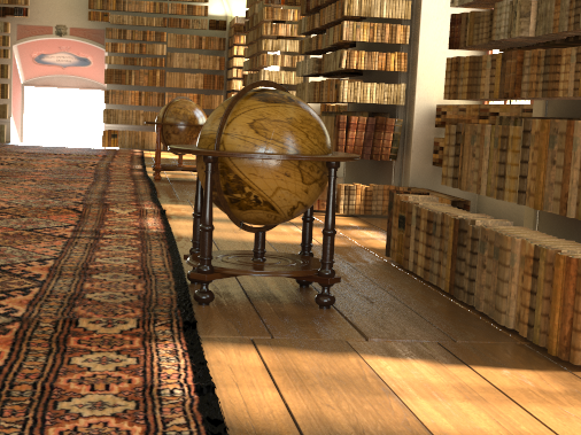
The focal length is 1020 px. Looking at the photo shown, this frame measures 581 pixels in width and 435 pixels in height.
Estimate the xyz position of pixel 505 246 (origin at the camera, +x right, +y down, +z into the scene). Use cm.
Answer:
(128, 17, 611)

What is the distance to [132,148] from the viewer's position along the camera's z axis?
28776 millimetres

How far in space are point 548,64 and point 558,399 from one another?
2.61 meters

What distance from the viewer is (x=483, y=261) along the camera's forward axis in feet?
21.4

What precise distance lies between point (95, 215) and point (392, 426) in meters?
7.49

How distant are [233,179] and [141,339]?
150cm

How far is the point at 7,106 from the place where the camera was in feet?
93.7

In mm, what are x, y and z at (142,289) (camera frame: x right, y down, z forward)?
(-974, 477, 6679)

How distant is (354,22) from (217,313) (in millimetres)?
7300

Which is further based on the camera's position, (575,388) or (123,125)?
(123,125)

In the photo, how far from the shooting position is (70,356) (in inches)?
190

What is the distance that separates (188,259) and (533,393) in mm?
2764

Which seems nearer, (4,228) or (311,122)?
(311,122)

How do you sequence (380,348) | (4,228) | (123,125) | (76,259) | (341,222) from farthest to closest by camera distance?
(123,125) > (341,222) > (4,228) > (76,259) > (380,348)

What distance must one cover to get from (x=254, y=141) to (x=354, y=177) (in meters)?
9.52

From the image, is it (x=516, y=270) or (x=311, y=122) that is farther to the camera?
(x=311, y=122)

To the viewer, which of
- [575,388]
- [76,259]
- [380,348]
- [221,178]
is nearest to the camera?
[575,388]

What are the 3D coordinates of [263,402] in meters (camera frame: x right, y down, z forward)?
(-0.12, 0.79, 4.33)

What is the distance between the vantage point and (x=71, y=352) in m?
4.88

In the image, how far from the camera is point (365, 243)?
1008 cm

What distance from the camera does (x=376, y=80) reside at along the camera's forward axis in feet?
48.0

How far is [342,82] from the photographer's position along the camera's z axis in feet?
41.9

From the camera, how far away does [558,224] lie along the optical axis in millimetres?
8324
